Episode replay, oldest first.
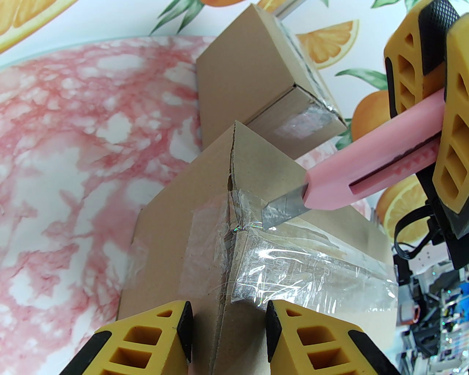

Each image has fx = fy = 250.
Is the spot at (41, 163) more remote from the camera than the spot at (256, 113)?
No

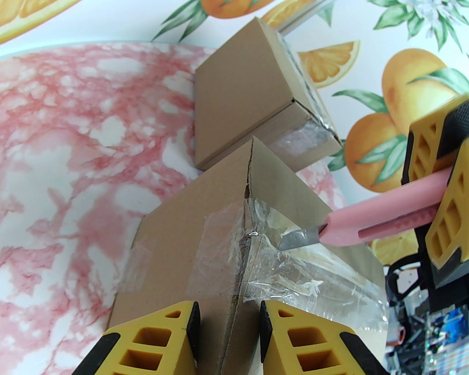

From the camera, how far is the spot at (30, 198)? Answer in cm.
17.2

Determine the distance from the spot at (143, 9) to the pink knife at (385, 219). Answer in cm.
45.1

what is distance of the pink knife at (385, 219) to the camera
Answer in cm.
7.6

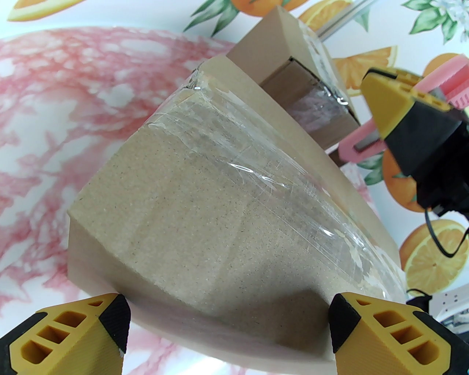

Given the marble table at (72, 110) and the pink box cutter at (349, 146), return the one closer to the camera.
pink box cutter

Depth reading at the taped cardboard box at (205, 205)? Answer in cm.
8.6

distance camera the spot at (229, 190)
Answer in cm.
9.4

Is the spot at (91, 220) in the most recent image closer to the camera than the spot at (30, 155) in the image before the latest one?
Yes

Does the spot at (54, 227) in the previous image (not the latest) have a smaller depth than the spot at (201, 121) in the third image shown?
No

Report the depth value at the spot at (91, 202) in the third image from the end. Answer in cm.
22.1

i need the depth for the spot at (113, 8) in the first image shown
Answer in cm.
27.6

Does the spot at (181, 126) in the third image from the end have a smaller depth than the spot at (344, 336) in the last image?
No

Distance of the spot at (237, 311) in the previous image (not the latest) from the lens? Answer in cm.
8.6

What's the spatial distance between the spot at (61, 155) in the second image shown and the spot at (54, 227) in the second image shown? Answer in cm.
7.8

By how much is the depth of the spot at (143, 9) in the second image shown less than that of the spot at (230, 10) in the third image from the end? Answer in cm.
18.0

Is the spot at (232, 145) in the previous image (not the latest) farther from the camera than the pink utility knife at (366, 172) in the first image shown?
Yes

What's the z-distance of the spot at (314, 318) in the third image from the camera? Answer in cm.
9.3

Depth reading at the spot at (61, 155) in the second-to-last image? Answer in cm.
21.1

